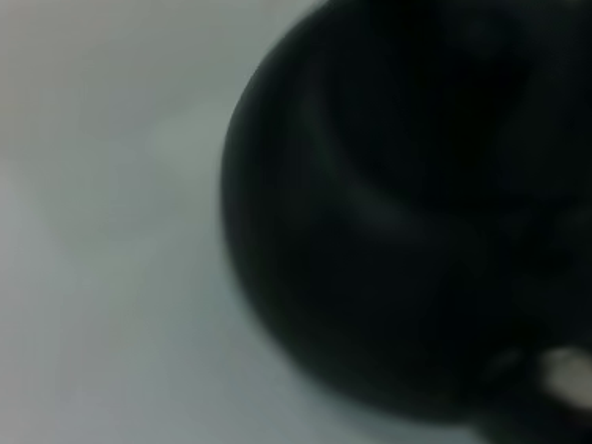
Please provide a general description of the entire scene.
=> A large, very dark object with a rounded edge fills much of the centre and right of the view, against a plain pale grey background. A small pale patch is visible near the lower right corner. The image is too blurred for the dark object to be identified with confidence.
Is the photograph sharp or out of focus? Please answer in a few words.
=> It is out of focus.
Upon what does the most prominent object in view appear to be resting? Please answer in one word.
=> Surface
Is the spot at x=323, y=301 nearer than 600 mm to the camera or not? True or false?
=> true
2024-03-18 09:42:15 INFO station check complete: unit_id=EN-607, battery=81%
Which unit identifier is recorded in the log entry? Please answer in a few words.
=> EN-607
